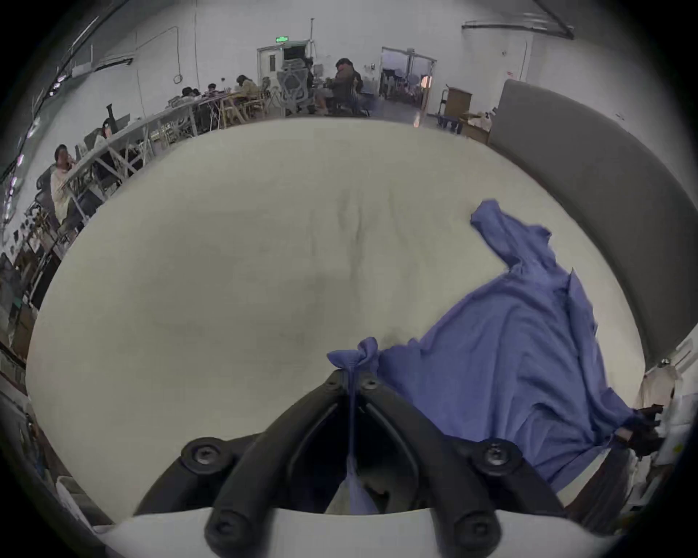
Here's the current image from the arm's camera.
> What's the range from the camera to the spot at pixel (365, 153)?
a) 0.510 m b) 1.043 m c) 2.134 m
a
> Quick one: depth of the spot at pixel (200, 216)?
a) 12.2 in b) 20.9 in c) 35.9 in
a
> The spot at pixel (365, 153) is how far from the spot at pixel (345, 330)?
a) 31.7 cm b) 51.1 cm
b
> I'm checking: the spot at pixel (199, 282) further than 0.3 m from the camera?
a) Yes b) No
b
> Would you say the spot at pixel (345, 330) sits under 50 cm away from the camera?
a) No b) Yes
b
